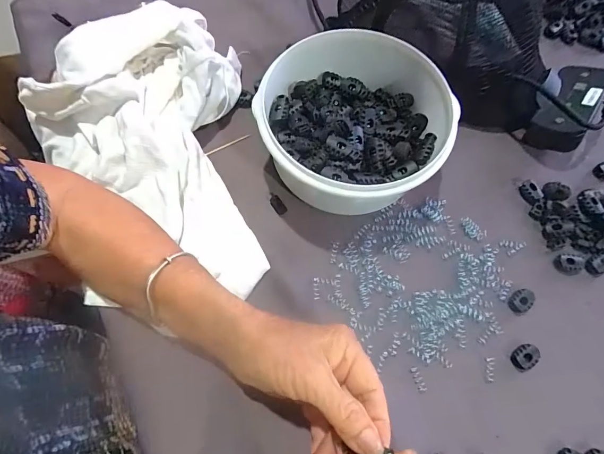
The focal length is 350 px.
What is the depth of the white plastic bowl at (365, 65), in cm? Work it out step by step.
Edge pixels: (251, 111), (461, 111)
True size ≈ 19.2 cm
Size in pixels = 461 − 251 = 210 px
Distance = focal length × true size / size in pixels = 350 × 19.2 / 210 = 32.0 cm
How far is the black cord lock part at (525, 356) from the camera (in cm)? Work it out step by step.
Edge pixels: (514, 367), (536, 346)
True size ≈ 2.5 cm
Size in pixels = √((536 − 514)² + (367 − 346)²) = 30 px
Distance = focal length × true size / size in pixels = 350 × 2.5 / 30 = 29.2 cm
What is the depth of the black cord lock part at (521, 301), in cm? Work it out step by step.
Edge pixels: (507, 301), (534, 301)
True size ≈ 2.4 cm
Size in pixels = 534 − 507 = 27 px
Distance = focal length × true size / size in pixels = 350 × 2.4 / 27 = 31.1 cm
